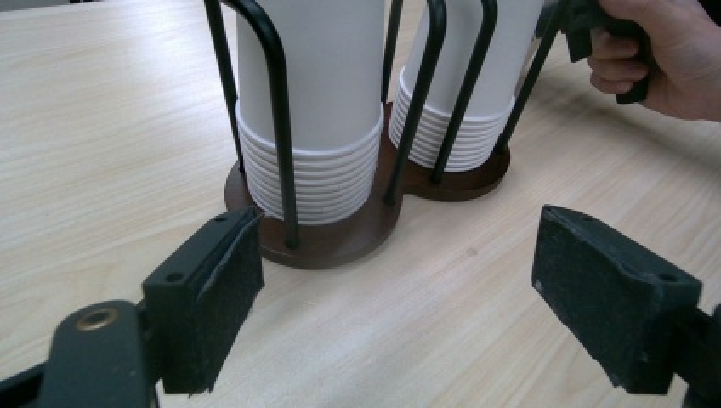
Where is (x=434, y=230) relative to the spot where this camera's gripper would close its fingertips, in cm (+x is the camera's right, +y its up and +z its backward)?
(3.6, -0.9, -11.6)

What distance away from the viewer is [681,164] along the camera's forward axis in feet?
0.999

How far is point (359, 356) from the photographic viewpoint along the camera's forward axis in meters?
0.174

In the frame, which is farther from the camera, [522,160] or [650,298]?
[522,160]

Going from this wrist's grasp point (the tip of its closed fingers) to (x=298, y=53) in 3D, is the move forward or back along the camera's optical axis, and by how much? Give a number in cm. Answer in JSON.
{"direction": "forward", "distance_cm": 2.5}

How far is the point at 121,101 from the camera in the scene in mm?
281

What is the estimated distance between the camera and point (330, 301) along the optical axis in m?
0.190

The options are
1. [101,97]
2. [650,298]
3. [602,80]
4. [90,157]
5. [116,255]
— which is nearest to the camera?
[650,298]

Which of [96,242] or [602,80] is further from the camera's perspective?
[602,80]

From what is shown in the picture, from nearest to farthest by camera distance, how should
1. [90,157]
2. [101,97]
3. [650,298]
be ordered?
1. [650,298]
2. [90,157]
3. [101,97]

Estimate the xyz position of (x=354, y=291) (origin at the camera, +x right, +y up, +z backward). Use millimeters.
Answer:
(-3, -46, -196)

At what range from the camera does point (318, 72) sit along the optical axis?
0.474 feet

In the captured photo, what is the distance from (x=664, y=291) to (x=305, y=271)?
162mm

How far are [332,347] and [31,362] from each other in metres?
0.129

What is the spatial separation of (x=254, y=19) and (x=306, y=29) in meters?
0.023

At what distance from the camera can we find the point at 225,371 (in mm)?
163

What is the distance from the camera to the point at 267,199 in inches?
7.84

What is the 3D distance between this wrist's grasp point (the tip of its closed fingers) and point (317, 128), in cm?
6.9

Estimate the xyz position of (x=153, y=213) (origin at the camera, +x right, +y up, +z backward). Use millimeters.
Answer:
(-121, -5, -215)

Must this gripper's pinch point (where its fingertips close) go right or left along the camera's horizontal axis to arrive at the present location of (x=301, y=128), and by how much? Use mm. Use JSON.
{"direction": "left", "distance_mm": 35}

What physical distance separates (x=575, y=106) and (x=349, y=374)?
32.6 cm

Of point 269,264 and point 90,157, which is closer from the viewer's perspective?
point 269,264

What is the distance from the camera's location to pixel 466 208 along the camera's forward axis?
0.245 metres

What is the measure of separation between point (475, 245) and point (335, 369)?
0.364 feet

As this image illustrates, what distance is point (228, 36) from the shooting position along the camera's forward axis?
14.53 inches

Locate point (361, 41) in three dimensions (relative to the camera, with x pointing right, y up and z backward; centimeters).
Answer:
(0.0, 6.4, -14.5)
